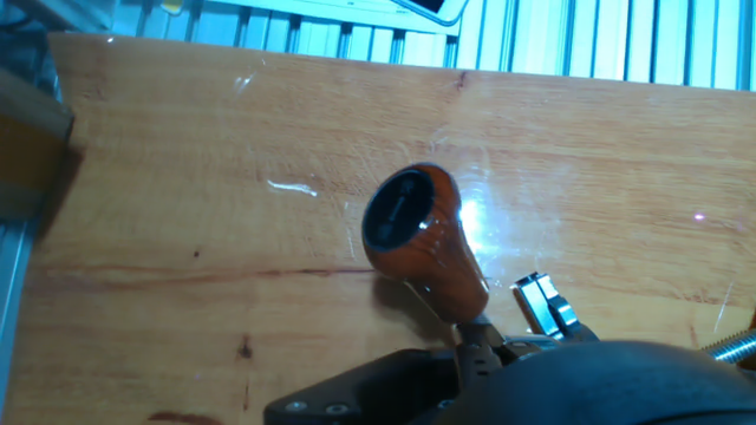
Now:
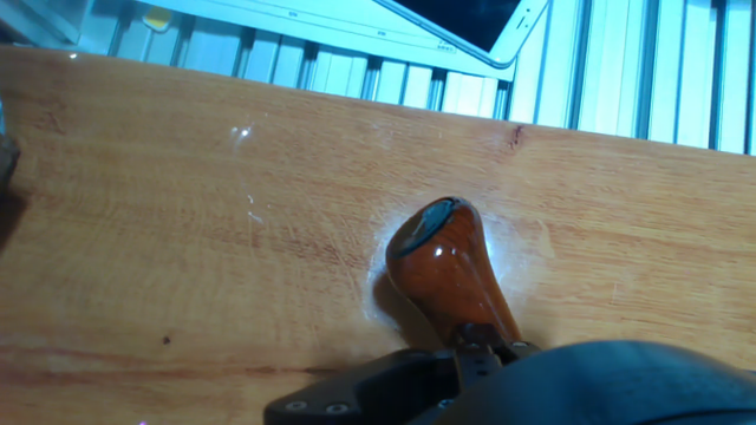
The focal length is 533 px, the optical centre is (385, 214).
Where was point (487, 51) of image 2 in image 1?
[436, 12]
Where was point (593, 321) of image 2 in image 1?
[525, 222]
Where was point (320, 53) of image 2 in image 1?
[303, 23]
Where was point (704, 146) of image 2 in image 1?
[616, 78]
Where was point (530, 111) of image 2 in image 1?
[473, 59]
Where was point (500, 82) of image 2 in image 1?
[448, 36]
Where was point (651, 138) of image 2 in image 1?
[571, 74]
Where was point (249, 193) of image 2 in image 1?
[252, 138]
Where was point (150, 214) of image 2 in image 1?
[177, 159]
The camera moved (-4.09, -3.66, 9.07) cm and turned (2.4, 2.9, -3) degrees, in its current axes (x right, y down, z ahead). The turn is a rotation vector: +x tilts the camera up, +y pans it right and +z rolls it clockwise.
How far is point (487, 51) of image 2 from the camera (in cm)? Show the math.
Match in image 1: (436, 12)
Lens distortion: small
With the camera's turn undone = (436, 12) rotated by (-2.4, -2.9, 3) degrees = (418, 40)
Disparity in x = 418 - 487 = -69 px
Pixels from centre = 418 - 385 = 33 px
Depth = (focal length × move right - pixels from centre × move ahead) / disparity = (533 × (-4.09) - 33 × 9.07) / (-69) = (-2179.97 - 299.31) / (-69) = -2479.28 / (-69) = 35.9 cm
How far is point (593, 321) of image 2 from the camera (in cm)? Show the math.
Match in image 1: (525, 222)
Lens distortion: small
With the camera's turn undone = (525, 222) rotated by (-2.4, -2.9, 3) degrees = (496, 251)
Disparity in x = 496 - 593 = -97 px
Pixels from centre = 496 - 385 = 111 px
Depth = (focal length × move right - pixels from centre × move ahead) / disparity = (533 × (-4.09) - 111 × 9.07) / (-97) = (-2179.97 - 1006.77) / (-97) = -3186.74 / (-97) = 32.9 cm
